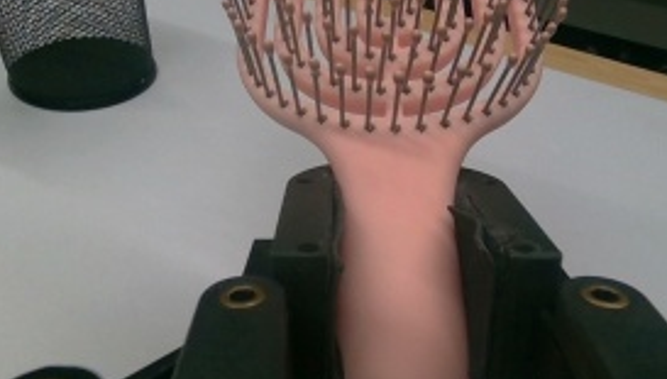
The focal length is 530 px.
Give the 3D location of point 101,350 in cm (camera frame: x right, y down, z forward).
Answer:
(-8.2, 5.7, 19.1)

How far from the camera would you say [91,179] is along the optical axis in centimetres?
25.7

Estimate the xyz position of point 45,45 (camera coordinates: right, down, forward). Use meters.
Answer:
(-0.149, -0.075, 0.275)

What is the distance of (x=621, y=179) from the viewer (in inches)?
11.41

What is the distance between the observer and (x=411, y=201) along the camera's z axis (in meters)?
0.092

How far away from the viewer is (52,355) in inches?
7.40

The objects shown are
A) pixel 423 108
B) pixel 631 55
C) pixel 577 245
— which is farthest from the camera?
pixel 631 55

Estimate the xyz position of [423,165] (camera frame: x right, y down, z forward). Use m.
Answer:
(0.016, -0.004, 0.094)

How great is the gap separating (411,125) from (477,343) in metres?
0.039

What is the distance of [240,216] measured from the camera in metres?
0.247

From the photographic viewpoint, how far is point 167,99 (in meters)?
0.317

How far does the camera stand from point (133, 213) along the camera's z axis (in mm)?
243

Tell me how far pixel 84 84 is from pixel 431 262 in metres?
0.265

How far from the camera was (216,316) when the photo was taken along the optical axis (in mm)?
66

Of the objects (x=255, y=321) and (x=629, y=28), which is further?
(x=629, y=28)

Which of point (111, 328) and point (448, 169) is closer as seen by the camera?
point (448, 169)

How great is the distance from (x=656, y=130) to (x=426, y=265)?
1.035 ft

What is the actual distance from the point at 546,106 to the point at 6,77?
0.338 metres

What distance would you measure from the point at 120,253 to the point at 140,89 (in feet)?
0.421

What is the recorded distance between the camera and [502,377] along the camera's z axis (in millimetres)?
77

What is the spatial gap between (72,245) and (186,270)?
0.051 m

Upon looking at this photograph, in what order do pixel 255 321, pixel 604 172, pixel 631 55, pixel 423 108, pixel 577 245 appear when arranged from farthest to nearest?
pixel 631 55
pixel 604 172
pixel 577 245
pixel 423 108
pixel 255 321

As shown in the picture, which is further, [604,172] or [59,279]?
[604,172]
